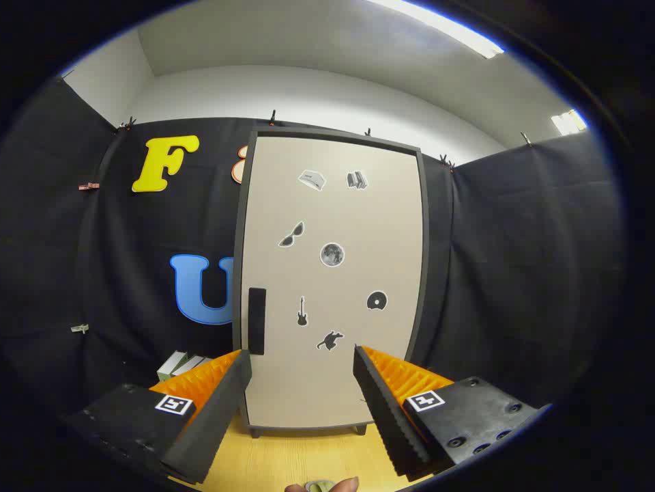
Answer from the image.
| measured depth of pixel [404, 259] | 39.9cm |
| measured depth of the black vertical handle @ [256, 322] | 34.0cm |
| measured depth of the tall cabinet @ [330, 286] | 37.4cm |
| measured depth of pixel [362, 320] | 37.8cm |
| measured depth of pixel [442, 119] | 133.8cm |
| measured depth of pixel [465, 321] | 94.4cm |
